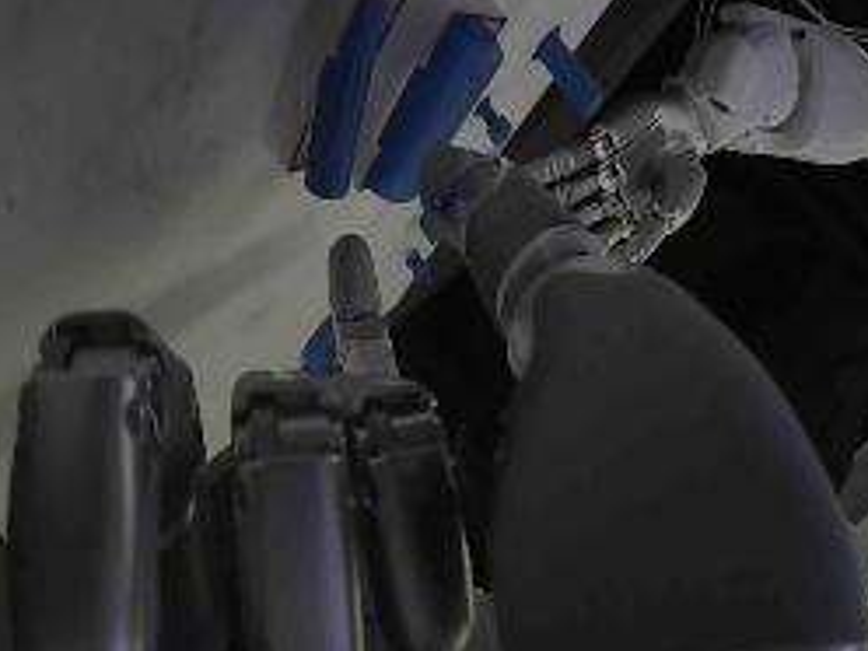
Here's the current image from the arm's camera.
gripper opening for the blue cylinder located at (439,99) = 0.020 m.
